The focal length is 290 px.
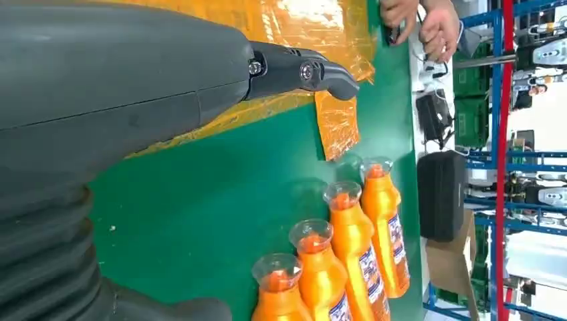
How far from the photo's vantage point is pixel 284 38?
0.397 metres

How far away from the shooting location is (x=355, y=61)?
52.6 centimetres

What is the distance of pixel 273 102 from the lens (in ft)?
1.228

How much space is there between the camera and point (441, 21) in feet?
1.959

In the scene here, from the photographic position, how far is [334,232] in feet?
1.451

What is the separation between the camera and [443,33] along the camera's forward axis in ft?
2.010

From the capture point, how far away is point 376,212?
51.1 cm

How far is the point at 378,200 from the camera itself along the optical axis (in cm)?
51.2

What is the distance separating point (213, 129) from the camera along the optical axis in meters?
0.307
